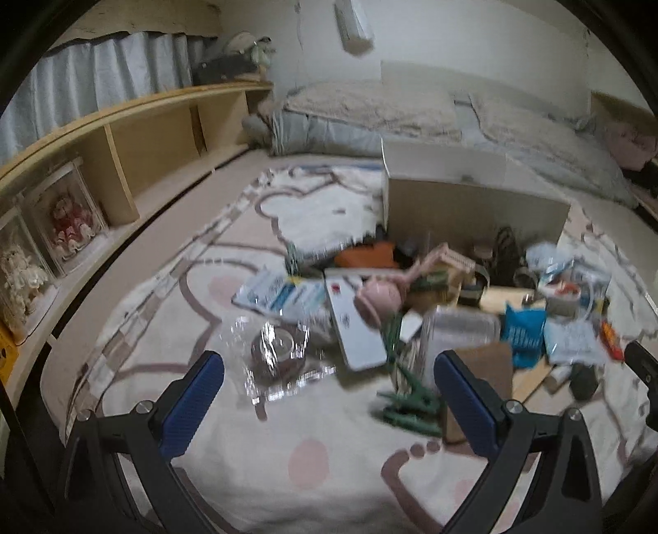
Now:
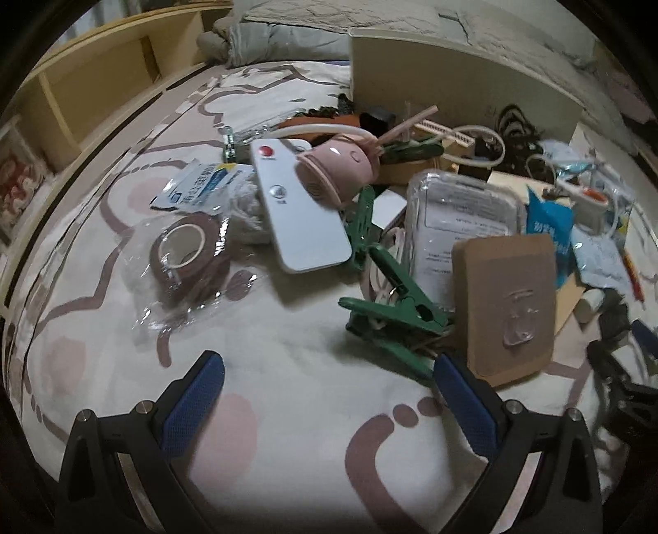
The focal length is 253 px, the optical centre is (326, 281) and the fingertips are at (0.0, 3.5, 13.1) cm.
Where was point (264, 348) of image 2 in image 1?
[332, 413]
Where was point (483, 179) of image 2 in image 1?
[474, 305]
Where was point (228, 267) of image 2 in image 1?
[305, 361]
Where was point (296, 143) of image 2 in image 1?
[353, 281]
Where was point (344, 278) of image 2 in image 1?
[381, 372]
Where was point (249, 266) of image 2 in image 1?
[318, 361]
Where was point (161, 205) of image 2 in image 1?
[242, 303]
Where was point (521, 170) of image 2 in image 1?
[510, 281]
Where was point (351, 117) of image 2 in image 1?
[386, 247]
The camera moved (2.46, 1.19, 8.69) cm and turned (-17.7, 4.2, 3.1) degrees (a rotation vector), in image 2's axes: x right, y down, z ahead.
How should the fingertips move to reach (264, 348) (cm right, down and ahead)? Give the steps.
Same point in image 1: (332, 413)
Lens distortion: too large to triangulate
Estimated depth ≈ 11.6 cm
Right of the camera ≈ -3.0 cm
Down from the camera ≈ 3.3 cm
From the fingertips = (right, down, depth) - fingertips = (-3.0, 3.3, 11.6) - (0.0, 3.5, 13.1) = (-3.0, -0.2, -1.5) cm
Would the fingertips close on that exact spot? maybe
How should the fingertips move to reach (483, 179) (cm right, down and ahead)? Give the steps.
Same point in image 1: (474, 305)
Lens distortion: too large to triangulate
Estimated depth ≈ 13.9 cm
Right of the camera ≈ 10.8 cm
Down from the camera ≈ -7.0 cm
From the fingertips = (right, down, depth) - fingertips = (10.8, -7.0, 13.9) - (0.0, 3.5, 13.1) = (10.8, -10.5, 0.8) cm
Would the fingertips close on that exact spot? no
